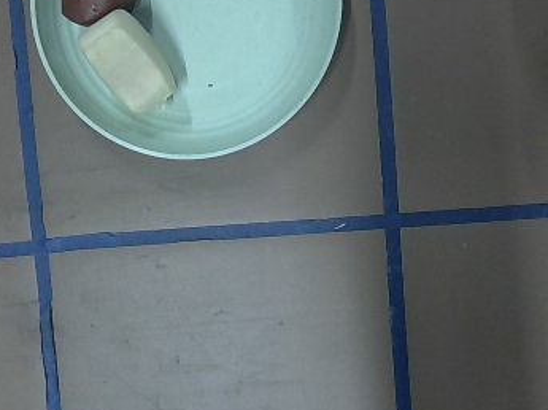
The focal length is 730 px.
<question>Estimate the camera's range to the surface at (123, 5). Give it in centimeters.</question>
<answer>46.3 cm</answer>
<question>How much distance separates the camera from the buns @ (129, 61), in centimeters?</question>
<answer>44.9 cm</answer>
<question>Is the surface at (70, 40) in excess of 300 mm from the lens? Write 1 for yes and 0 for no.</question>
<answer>1</answer>
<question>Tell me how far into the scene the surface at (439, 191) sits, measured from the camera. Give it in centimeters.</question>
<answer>48.8 cm</answer>
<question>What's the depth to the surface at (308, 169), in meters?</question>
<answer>0.492 m</answer>
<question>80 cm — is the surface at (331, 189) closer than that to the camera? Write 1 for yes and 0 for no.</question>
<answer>1</answer>
